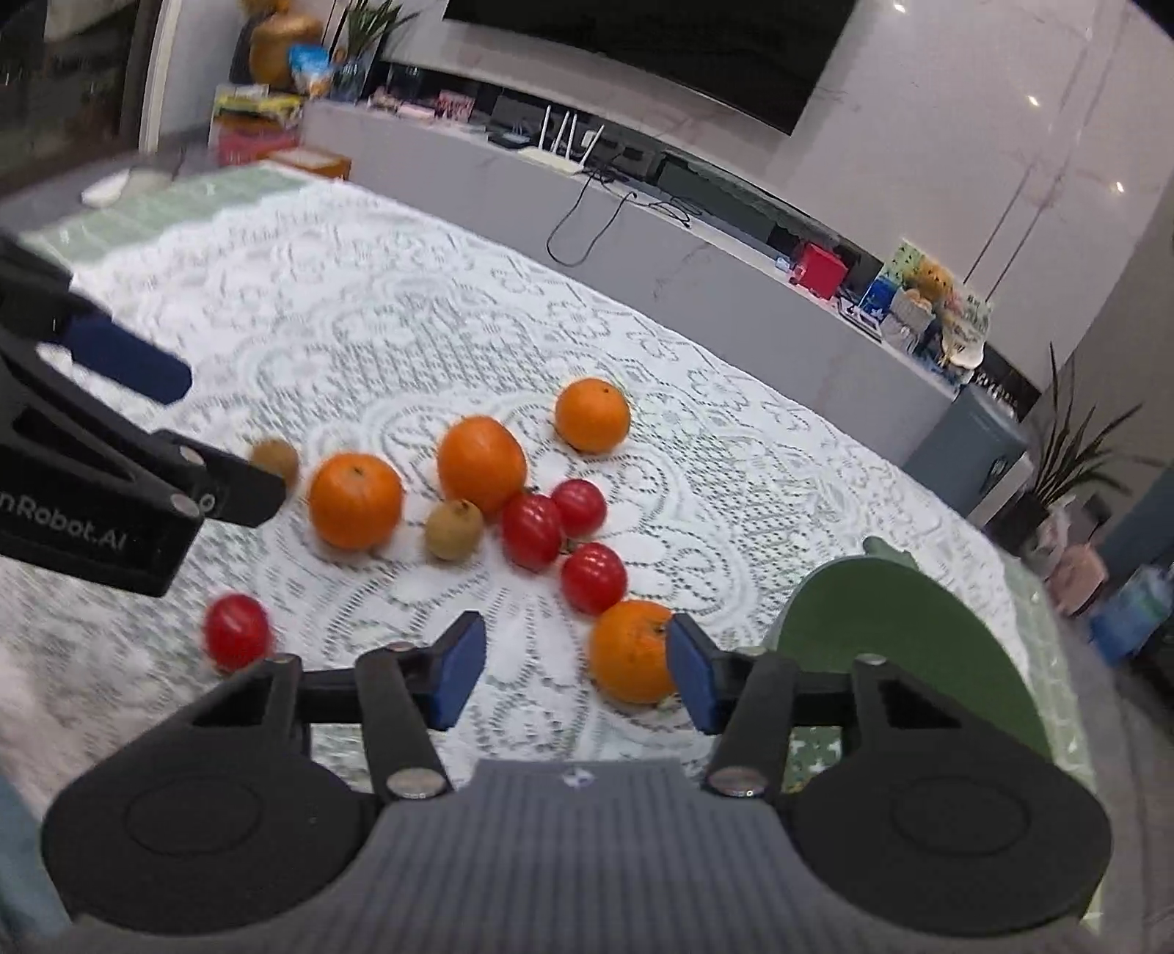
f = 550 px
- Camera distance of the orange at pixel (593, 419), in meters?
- It's about 0.31 m away.
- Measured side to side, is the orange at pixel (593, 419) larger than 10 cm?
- No.
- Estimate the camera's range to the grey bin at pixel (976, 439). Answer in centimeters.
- Around 113 cm.
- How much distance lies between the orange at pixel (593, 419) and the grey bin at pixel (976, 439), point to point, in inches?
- Best guess: 51 in.
